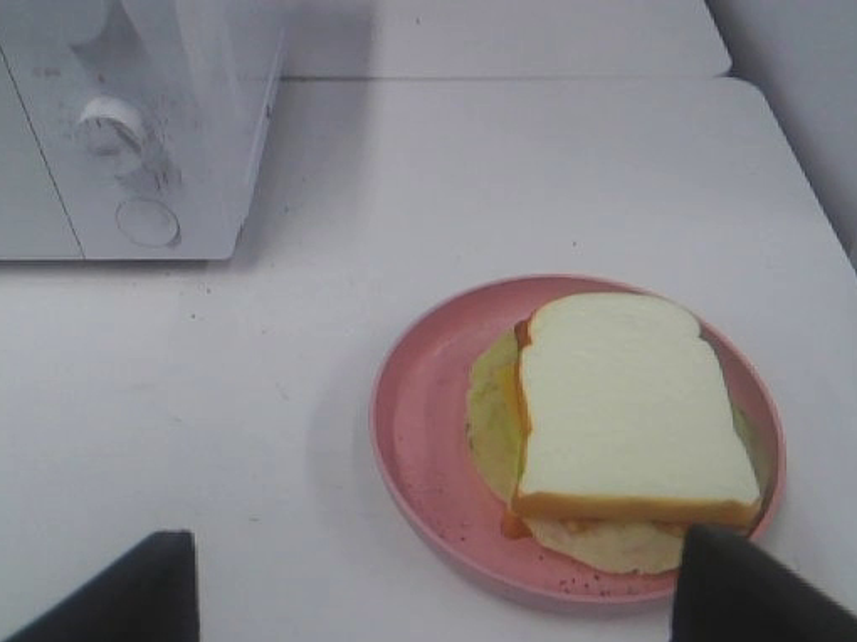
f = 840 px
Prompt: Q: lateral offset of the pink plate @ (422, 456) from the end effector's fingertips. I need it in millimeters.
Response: 1 millimeter left.

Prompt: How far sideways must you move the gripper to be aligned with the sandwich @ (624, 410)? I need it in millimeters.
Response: 95 millimeters right.

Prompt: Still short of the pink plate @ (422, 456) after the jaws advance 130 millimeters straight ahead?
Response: Yes.

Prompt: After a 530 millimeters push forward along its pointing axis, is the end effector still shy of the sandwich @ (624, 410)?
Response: No.

